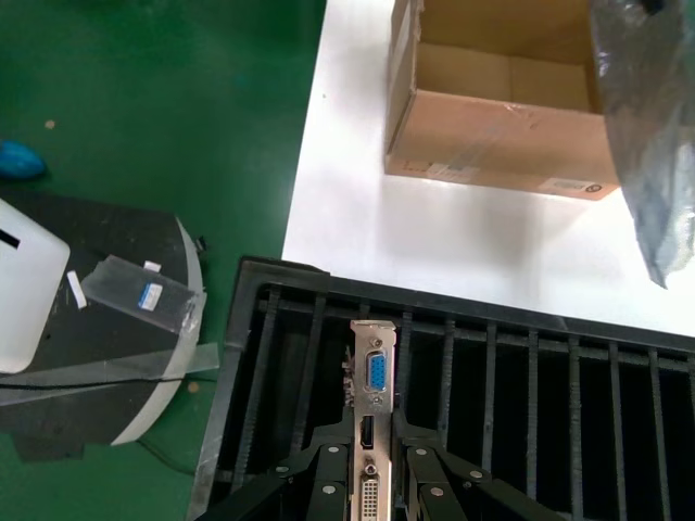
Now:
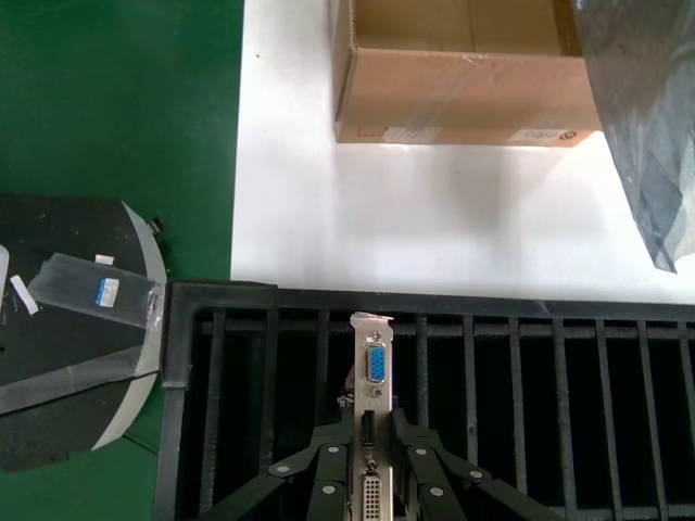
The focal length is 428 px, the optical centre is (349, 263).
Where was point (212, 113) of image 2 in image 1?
[264, 150]
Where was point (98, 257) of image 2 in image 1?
[147, 264]
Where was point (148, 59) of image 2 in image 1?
[214, 98]
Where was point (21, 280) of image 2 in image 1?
[76, 276]
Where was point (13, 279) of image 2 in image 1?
[69, 274]
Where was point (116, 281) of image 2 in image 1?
[160, 287]
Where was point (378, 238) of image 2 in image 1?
[413, 259]
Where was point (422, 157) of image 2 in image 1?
[459, 195]
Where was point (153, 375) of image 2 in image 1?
[178, 381]
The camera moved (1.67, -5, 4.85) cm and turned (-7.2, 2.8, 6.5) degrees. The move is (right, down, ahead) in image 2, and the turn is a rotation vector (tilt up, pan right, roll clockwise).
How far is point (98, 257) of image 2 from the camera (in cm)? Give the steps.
In image 1: (147, 264)
Lens distortion: small
With the camera's turn undone = (147, 264) rotated by (7.2, -2.8, -6.5) degrees = (118, 234)
Parallax in y = 234 - 257 = -23 px
Pixels from centre = 234 - 263 = -29 px
Depth = (focal length * move down - pixels from centre * move ahead) / parallax = (428 * (-5) - (-29) * 4.85) / (-23) = (-2140 - (-140.65)) / (-23) = -1999.35 / (-23) = 86.9 cm
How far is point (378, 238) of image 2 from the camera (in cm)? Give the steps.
In image 1: (413, 259)
Lens distortion: small
With the camera's turn undone = (413, 259) rotated by (7.2, -2.8, -6.5) degrees = (388, 199)
Parallax in y = 199 - 238 = -39 px
Pixels from centre = 199 - 263 = -64 px
Depth = (focal length * move down - pixels from centre * move ahead) / parallax = (428 * (-5) - (-64) * 4.85) / (-39) = (-2140 - (-310.4)) / (-39) = -1829.6 / (-39) = 46.9 cm
